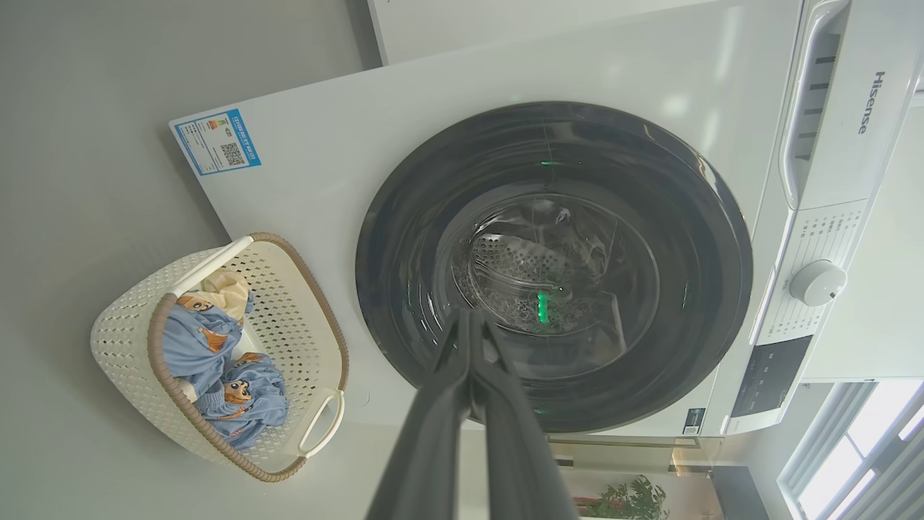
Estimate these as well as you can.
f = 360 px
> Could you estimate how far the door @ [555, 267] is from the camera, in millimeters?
506mm.
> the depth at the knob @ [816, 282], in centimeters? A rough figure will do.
39cm.
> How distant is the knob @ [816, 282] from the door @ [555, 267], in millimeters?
295mm.
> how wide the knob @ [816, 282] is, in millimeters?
50mm.
